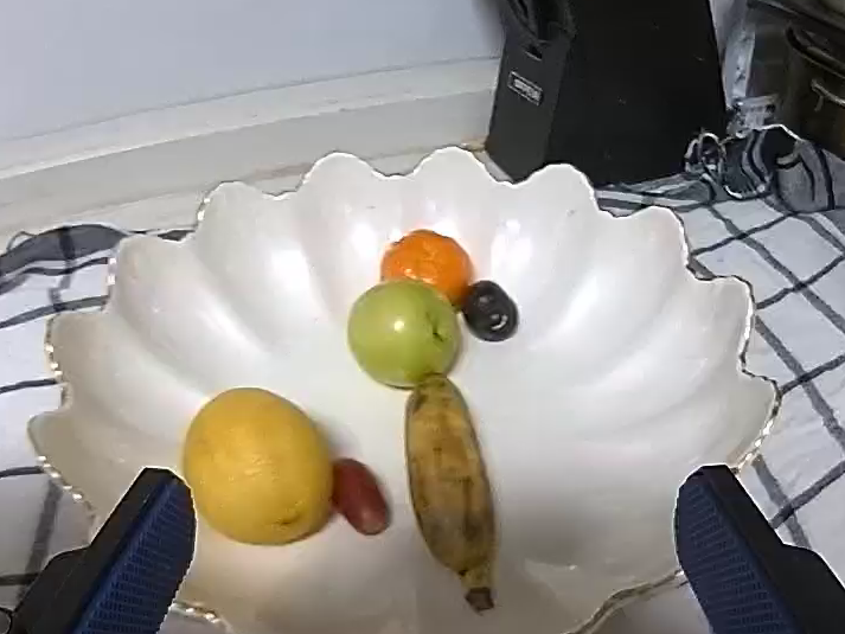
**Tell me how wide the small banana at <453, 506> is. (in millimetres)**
Approx. 28 mm

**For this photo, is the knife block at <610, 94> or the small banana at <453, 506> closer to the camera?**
The small banana

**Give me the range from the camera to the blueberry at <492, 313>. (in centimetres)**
Approx. 35.1 cm

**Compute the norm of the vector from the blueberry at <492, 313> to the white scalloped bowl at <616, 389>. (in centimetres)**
Approx. 7.0 cm

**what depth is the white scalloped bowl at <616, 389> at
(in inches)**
Approx. 12.7 in

